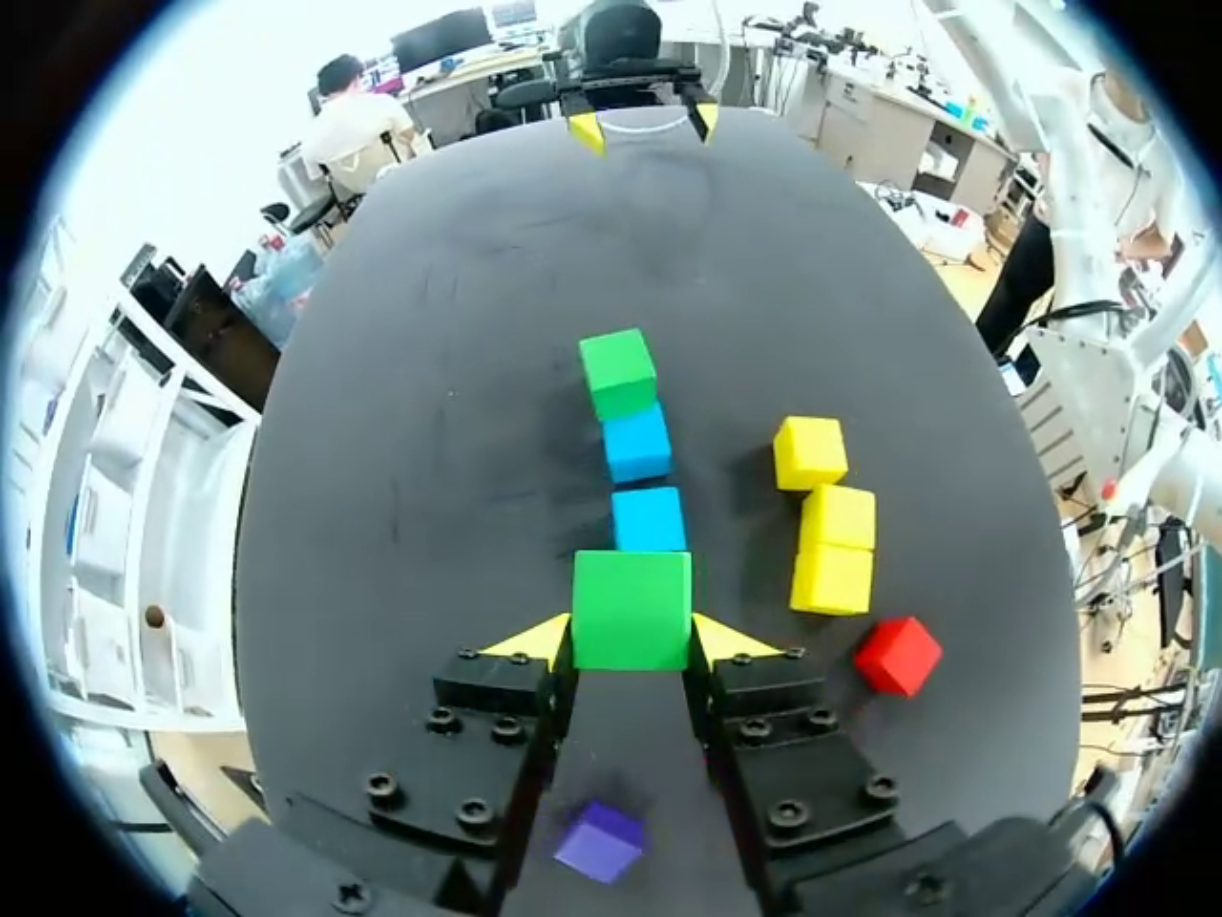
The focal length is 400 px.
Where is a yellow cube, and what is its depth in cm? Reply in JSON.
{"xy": [808, 447], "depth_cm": 19.1}
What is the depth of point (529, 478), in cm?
22.5
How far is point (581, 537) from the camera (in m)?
0.21
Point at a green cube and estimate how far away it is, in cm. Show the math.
Pixel: (631, 593)
Endpoints: (571, 610), (690, 610)
Size in the image = 690 − 571 = 119 px
Real size ≈ 3.2 cm
Distance from the camera = focal length × real size ÷ size in the image = 400 × 3.2 ÷ 119 = 10.8 cm
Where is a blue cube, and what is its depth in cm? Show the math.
Pixel: (646, 514)
Endpoints: (615, 524), (682, 518)
Size in the image = √((682 − 615)² + (524 − 518)²) = 67 px
Real size ≈ 3.0 cm
Distance from the camera = focal length × real size ÷ size in the image = 400 × 3.0 ÷ 67 = 17.9 cm
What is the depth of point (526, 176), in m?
0.37
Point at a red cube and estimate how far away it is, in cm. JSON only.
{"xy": [898, 658], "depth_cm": 14.6}
